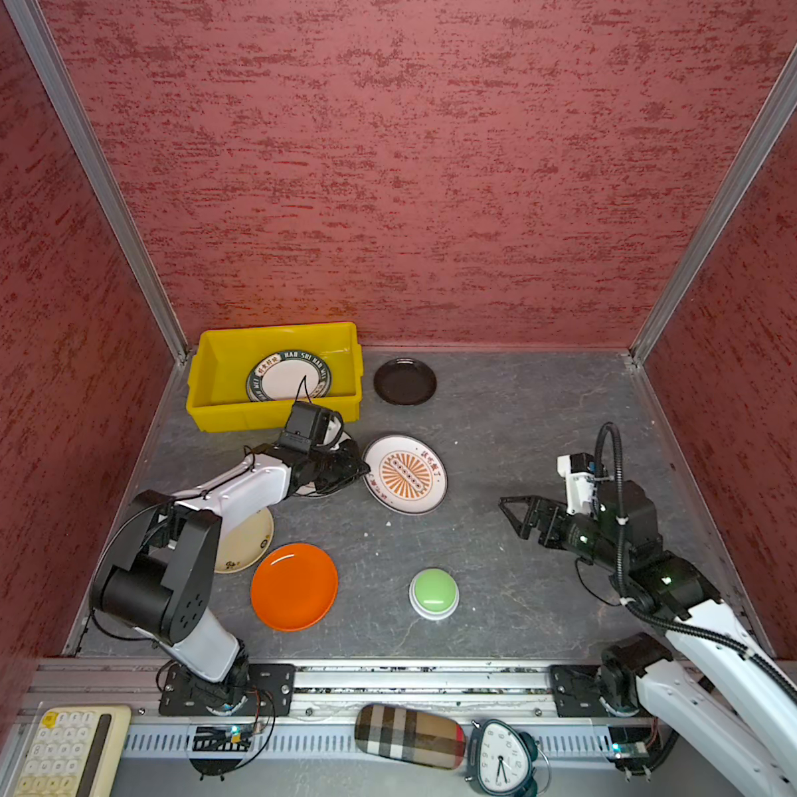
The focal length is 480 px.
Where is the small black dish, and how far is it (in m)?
(403, 380), 1.167 m
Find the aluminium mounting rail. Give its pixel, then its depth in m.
(333, 689), 0.765 m
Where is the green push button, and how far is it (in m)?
(434, 594), 0.832 m
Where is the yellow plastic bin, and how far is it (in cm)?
(219, 399), 113.0 cm
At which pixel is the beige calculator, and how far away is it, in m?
(70, 742), 0.688 m
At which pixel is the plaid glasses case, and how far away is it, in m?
(398, 732), 0.690 m
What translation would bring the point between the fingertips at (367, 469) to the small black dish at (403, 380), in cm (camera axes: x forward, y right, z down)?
24.1, 7.6, -17.9
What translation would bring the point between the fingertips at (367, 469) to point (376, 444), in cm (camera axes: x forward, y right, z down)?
3.9, 1.7, -4.3
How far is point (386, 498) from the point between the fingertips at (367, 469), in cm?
6.7
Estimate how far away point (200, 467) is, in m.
1.02
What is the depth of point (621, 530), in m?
0.58
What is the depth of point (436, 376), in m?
1.18
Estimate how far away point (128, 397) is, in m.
1.05
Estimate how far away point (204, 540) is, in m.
0.46
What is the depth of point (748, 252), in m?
0.92
